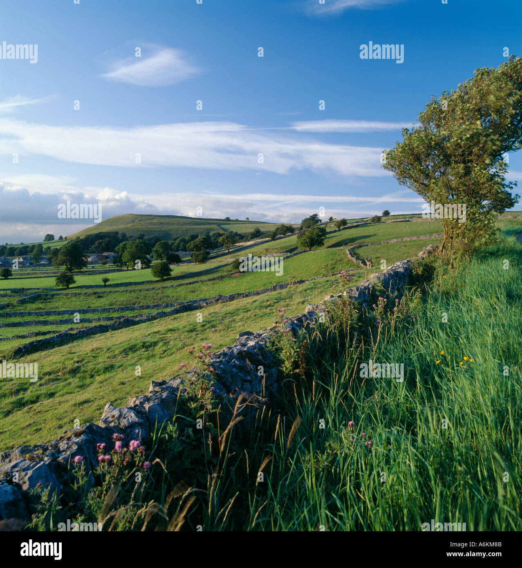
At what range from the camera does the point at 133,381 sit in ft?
33.8

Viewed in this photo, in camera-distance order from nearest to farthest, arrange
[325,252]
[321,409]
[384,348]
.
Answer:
[321,409], [384,348], [325,252]

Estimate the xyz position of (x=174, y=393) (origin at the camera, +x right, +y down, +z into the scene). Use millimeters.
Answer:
(-1144, 1443, 3652)

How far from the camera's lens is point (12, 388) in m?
12.4

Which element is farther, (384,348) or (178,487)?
(384,348)

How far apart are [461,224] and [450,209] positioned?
1.04 metres

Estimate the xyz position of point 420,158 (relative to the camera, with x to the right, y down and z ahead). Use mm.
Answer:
(9120, -7149, 15789)

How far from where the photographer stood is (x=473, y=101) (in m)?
13.8

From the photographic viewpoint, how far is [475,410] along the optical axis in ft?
10.0

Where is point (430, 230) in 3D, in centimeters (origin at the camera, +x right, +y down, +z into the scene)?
(3046, -958, 4969)

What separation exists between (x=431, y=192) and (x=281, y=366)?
15.7 m

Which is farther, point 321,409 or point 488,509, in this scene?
point 321,409

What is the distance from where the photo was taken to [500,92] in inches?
514

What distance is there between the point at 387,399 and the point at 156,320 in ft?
80.3

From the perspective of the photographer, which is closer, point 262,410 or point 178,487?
point 178,487

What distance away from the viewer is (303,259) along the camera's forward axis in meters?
45.8

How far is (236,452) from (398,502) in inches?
72.7

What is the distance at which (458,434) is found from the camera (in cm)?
278

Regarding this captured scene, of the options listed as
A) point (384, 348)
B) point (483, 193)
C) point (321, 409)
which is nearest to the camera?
point (321, 409)

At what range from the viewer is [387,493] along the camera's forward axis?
239 centimetres

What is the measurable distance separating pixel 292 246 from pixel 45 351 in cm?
5299

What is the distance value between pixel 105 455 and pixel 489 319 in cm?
659
